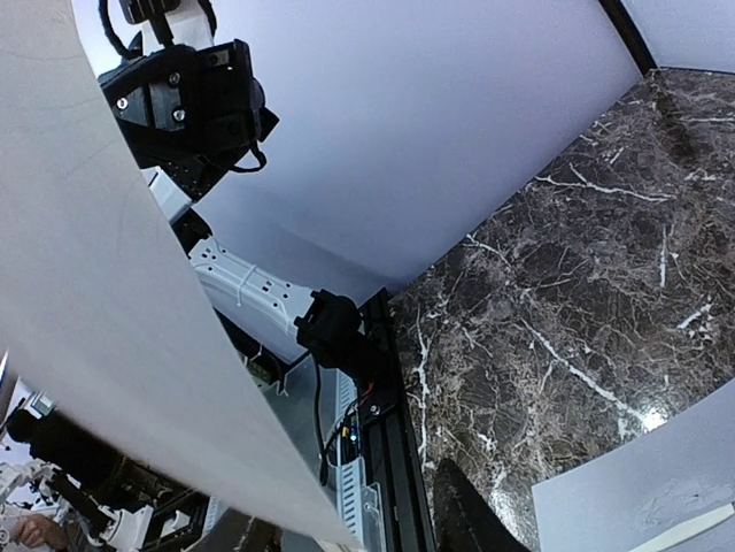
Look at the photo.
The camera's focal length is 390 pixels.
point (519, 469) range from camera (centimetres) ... 31
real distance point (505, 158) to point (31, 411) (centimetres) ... 356
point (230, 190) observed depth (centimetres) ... 66
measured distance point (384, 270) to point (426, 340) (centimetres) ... 22
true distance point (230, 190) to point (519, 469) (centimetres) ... 61
